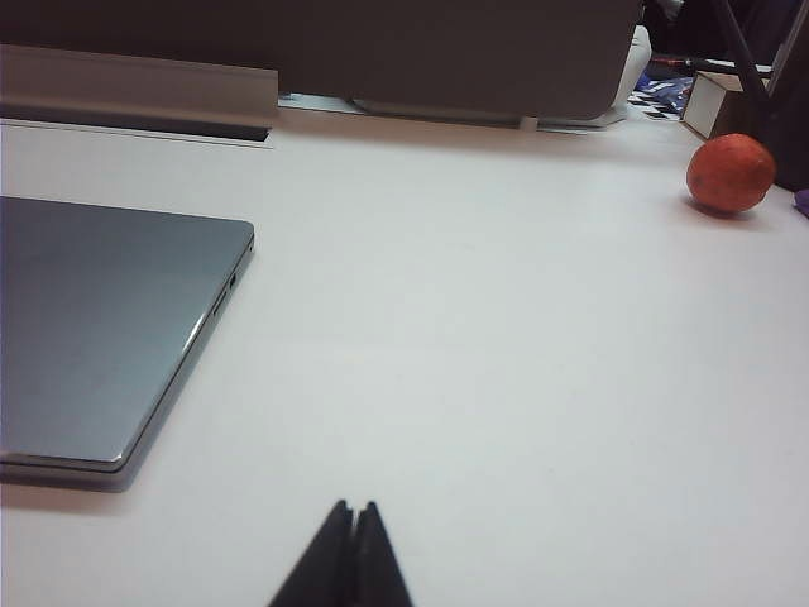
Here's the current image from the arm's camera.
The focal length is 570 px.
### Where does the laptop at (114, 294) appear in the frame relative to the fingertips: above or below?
above

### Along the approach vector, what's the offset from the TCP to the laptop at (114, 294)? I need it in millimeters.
approximately 221 millimeters

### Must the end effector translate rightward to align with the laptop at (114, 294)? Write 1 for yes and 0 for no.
0

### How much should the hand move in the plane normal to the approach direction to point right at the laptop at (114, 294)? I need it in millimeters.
left by 167 millimeters, down by 89 millimeters

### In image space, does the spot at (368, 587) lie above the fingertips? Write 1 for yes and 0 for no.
0

